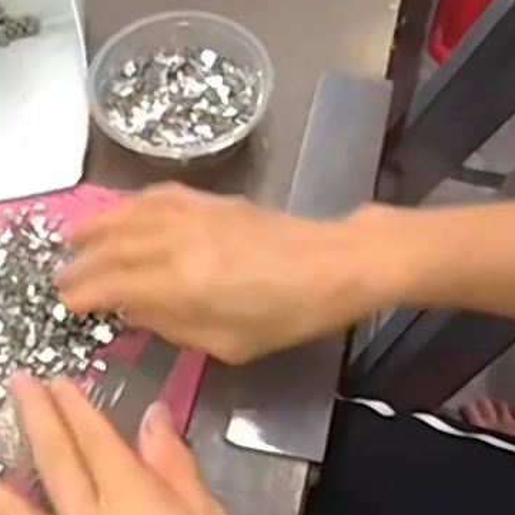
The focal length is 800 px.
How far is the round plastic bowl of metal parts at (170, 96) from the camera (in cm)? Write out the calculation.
Edges: (88, 82), (273, 82)
Real size ≈ 11.3 cm
Size in pixels = 273 - 88 = 185 px
Distance = focal length · real size / size in pixels = 800 · 11.3 / 185 = 48.9 cm
